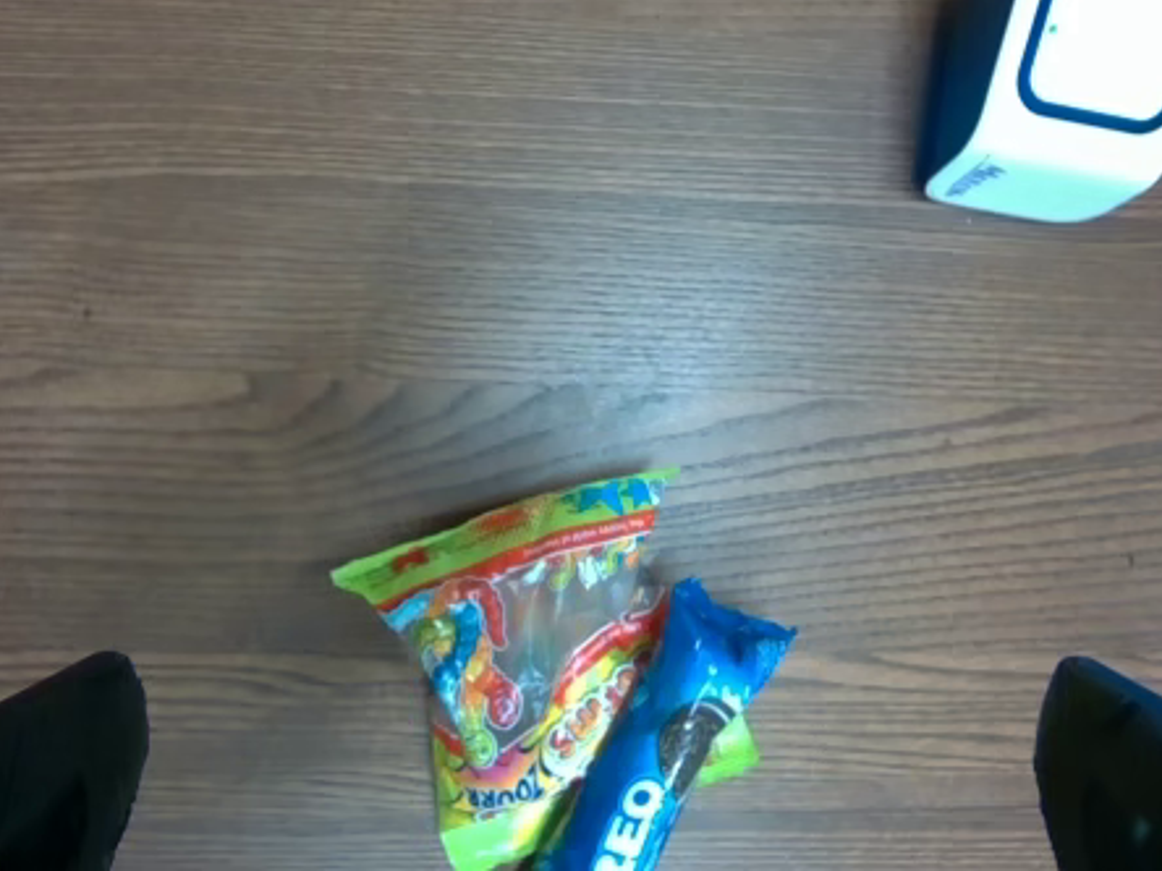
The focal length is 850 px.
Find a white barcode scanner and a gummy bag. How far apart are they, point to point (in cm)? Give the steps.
White barcode scanner: pixel (1084, 24), depth ≈ 34.0 cm
Gummy bag: pixel (519, 600), depth ≈ 32.9 cm
Difference across the image ≈ 32.3 cm
Depth difference = 34.0 - 32.9 = 1.1 cm
Distance = √(difference across the image² + depth difference²) = √(32.3² + 1.1²) = 32.3 cm
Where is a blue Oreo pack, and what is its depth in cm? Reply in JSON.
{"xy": [723, 647], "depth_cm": 34.2}
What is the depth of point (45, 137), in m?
0.37
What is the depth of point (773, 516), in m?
0.40
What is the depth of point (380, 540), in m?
0.38
